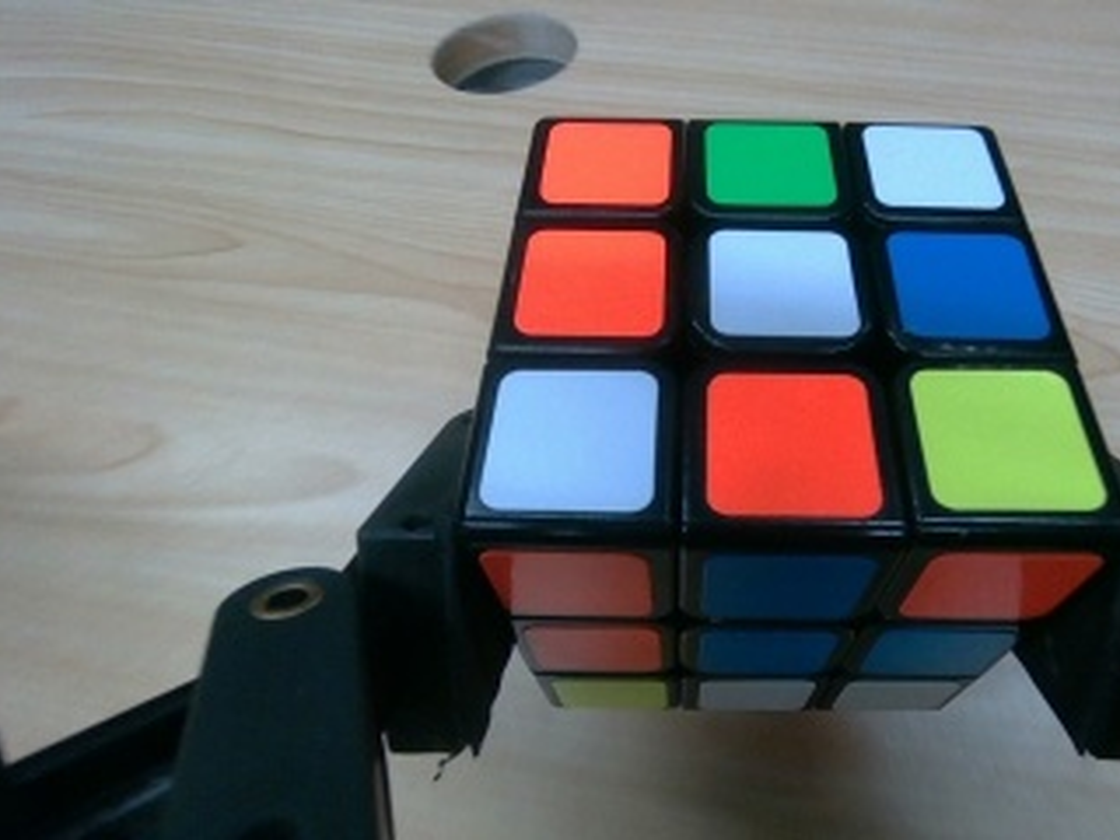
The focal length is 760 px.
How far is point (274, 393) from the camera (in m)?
0.179
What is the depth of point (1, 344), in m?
0.193
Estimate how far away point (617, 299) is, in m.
0.074
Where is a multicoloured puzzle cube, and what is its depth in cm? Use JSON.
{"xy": [792, 495], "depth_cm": 6.3}
